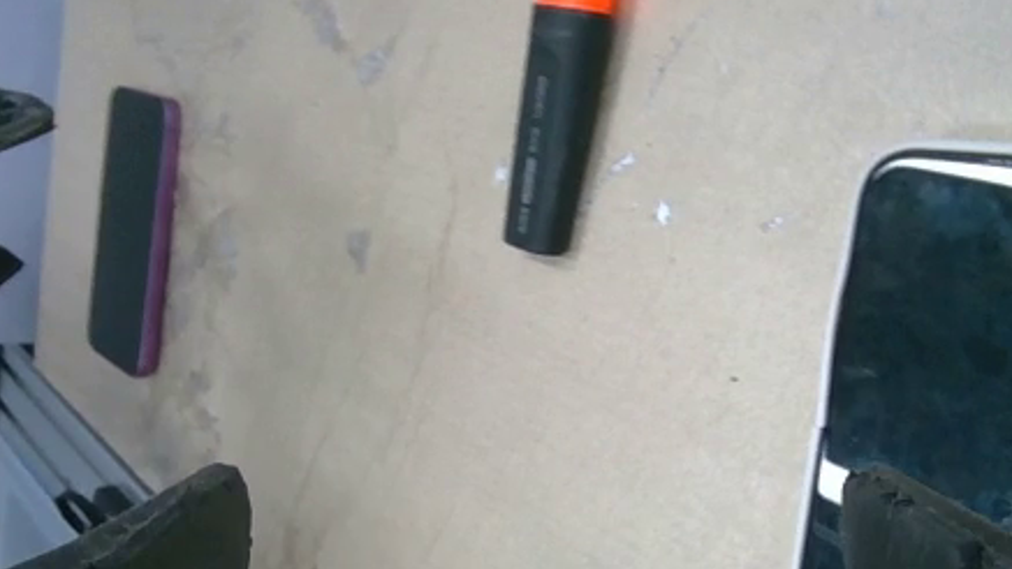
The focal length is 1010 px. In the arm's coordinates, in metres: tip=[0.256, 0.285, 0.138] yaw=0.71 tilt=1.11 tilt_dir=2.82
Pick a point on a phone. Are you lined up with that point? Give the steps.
Phone: at (1003, 389)
Going straight down, the gripper lands at: (908, 441)
Gap right in the picture ≈ 0.021 m
Gap up in the picture ≈ 0.012 m
Picture right, in the arm's axes = (cos(yaw), sin(yaw)) = (cos(0.71), sin(0.71)) = (0.758, 0.652)
Picture up, in the arm's axes = (-sin(yaw), cos(yaw)) = (-0.652, 0.758)
Move = gap right * picture right + gap up * picture up = 0.021 * (0.758, 0.652) + 0.012 * (-0.652, 0.758) = (0.008, 0.023) m
Goal = tip + move = (0.256, 0.285) + (0.008, 0.023) = (0.264, 0.308) m
Distance to move = sqrt(0.008^2 + 0.023^2) = 0.024 m
Lined up (within 0.02 m)? 0.024 >= 0.02, so no
